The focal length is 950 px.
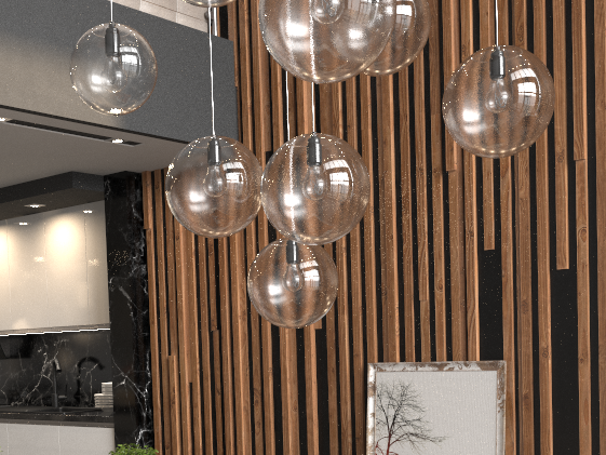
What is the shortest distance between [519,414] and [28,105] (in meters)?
2.61

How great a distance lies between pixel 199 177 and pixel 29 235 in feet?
15.6

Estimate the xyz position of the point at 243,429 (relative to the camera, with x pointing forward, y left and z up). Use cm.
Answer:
(526, 33, -113)

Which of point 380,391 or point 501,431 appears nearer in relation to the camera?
point 501,431

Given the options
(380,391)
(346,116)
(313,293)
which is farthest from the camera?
(346,116)

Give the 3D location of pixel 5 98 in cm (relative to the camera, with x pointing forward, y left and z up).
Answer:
(418, 129, 56)

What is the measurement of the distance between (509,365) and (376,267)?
86cm

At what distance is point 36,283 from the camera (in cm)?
657

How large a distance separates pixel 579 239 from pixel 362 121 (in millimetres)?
1269

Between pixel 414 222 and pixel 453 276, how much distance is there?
1.14ft

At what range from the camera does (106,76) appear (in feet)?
6.55

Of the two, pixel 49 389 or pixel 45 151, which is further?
pixel 49 389

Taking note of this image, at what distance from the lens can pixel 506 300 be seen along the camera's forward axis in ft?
14.5

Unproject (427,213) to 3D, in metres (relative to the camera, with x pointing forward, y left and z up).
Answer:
(4.71, -0.59, 0.06)

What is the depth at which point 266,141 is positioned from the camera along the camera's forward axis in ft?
17.5

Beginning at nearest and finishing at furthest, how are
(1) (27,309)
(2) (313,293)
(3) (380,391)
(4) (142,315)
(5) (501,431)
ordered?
(2) (313,293), (5) (501,431), (3) (380,391), (4) (142,315), (1) (27,309)

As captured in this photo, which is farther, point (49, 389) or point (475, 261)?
point (49, 389)

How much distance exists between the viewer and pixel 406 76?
15.8ft

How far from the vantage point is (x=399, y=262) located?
4.78 metres

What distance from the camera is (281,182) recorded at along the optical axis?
2036 mm

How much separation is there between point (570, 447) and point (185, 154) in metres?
2.68

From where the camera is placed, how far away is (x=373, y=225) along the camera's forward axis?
4.87 metres

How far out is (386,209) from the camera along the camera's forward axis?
481 centimetres
